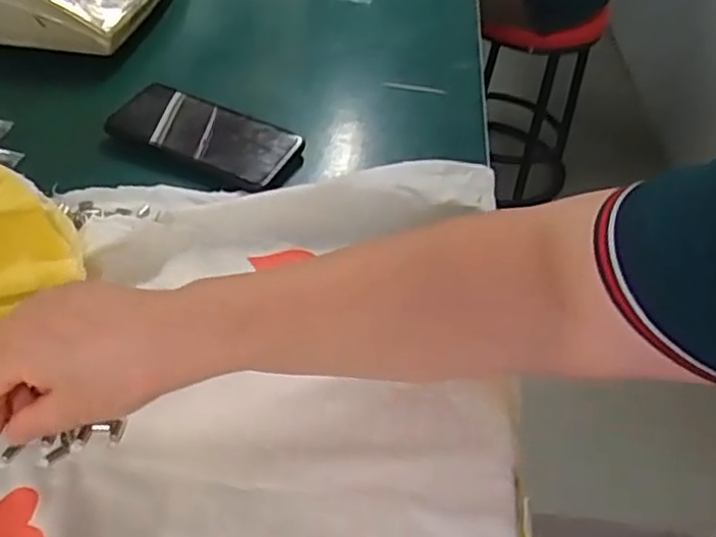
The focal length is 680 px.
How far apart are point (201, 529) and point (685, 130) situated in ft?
6.333

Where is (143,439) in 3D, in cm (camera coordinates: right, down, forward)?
(-11.7, 9.3, 36.5)

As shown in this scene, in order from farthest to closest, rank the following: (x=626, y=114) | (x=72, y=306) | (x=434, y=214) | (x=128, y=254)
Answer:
(x=626, y=114) → (x=434, y=214) → (x=128, y=254) → (x=72, y=306)

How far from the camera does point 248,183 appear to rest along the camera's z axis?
524 mm

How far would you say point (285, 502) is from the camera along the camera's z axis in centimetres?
35.2

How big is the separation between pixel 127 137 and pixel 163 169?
0.040 meters

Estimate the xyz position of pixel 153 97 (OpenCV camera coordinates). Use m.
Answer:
(-0.184, -0.154, 0.581)

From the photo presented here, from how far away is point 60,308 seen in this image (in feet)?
1.004

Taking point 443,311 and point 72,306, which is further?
point 443,311

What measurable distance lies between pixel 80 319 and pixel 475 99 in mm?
480

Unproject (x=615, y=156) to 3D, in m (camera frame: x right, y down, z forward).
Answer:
(0.665, -0.300, 1.876)

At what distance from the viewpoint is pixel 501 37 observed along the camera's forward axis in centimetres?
146.3

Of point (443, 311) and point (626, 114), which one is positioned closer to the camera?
point (443, 311)

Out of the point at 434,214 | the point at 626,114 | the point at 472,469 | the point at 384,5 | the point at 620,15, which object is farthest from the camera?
the point at 626,114

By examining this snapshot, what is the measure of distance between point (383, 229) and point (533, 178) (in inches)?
47.94

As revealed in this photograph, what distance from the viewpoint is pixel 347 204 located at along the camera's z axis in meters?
0.489

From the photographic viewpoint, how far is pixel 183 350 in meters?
0.313

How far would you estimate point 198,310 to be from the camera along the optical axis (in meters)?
0.319

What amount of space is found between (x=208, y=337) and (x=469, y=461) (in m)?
0.159

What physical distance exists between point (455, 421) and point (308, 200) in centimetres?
18.0

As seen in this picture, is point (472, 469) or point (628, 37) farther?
point (628, 37)

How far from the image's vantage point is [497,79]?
181.3cm

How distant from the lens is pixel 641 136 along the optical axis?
73.91 inches
